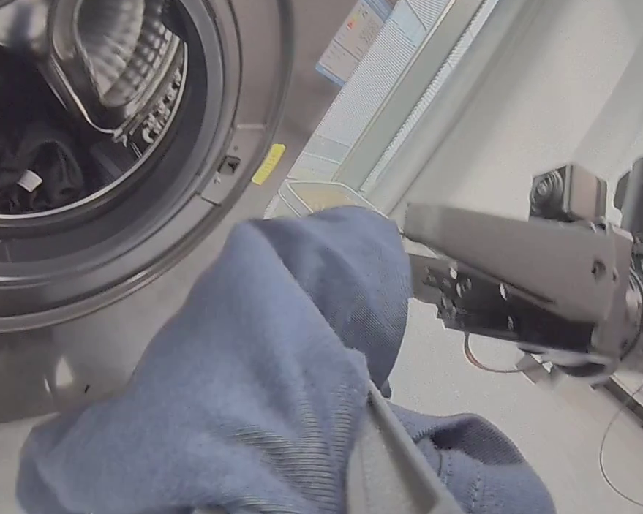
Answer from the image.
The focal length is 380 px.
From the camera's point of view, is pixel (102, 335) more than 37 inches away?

no

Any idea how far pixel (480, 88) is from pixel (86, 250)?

88.7 inches

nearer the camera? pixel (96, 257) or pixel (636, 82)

pixel (96, 257)

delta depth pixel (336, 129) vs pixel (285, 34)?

64.4 inches

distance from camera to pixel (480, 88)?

78.6 inches

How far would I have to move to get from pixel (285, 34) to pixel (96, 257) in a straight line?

11.4 inches

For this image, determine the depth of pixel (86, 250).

13.5 inches

